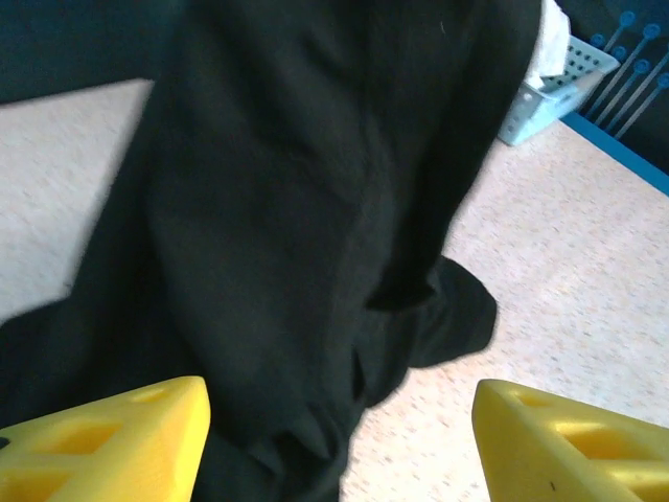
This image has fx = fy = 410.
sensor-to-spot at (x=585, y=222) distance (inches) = 19
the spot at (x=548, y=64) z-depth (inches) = 24
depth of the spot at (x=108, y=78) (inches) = 20
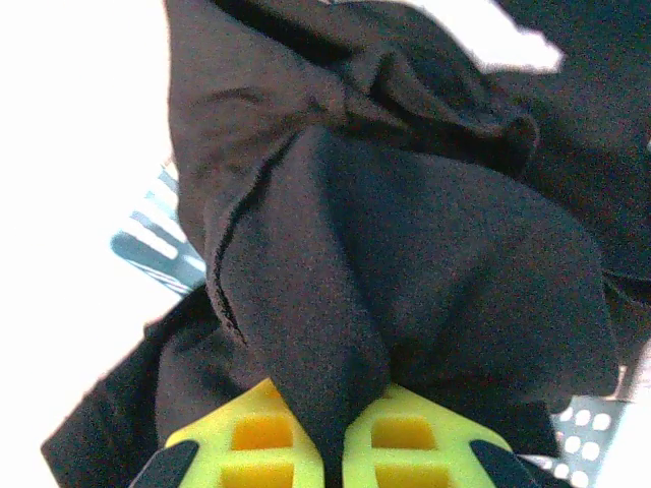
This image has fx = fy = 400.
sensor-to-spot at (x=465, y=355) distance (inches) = 4
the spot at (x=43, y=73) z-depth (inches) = 15
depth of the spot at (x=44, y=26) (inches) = 16
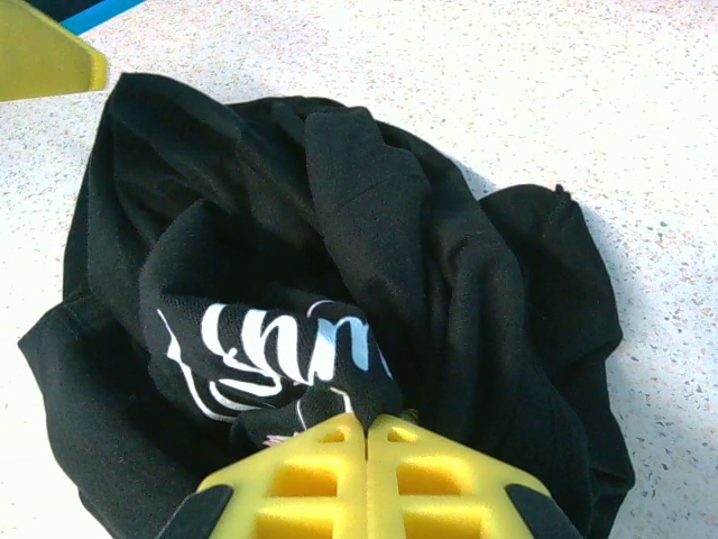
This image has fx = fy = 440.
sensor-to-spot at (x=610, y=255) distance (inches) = 10
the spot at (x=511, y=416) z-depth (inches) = 7
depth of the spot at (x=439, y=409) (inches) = 6
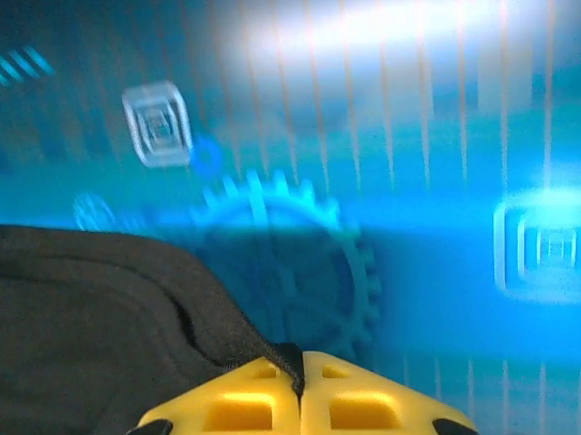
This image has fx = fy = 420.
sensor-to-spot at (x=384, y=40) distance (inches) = 17
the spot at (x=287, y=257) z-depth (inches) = 21
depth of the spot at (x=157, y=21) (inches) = 20
